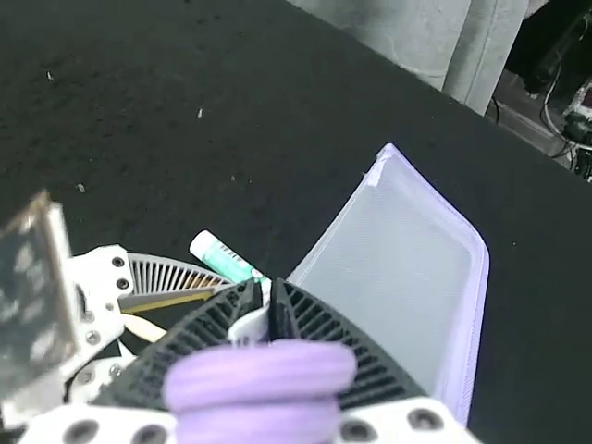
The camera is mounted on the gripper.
Question: does the camera sit more than 17 inches from the white tube at pixel column 223, row 260
Write 1 for yes and 0 for no.
Answer: 0

Question: Let me know the depth of point column 339, row 276.
Answer: About 12.1 inches

Question: Farther one, point column 105, row 237 or point column 165, row 130?
Answer: Point column 165, row 130

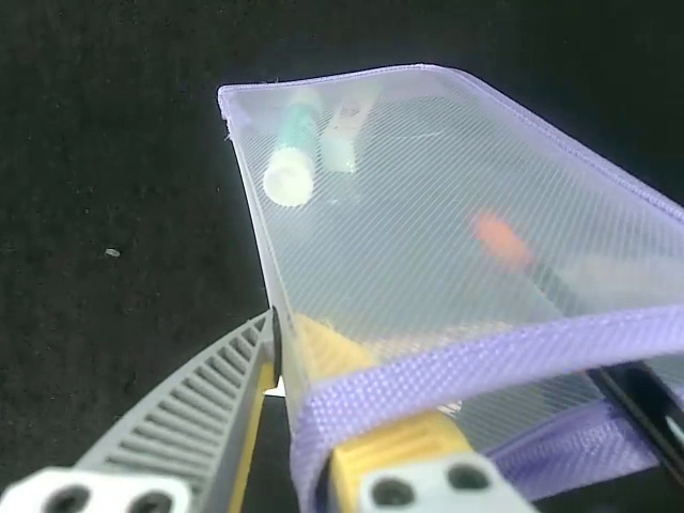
Question: does the camera sit more than 8 inches from the pale stick at pixel column 344, row 133
Write 1 for yes and 0 for no.
Answer: 1

Question: Let me know the depth of point column 78, row 435.
Answer: About 11.0 inches

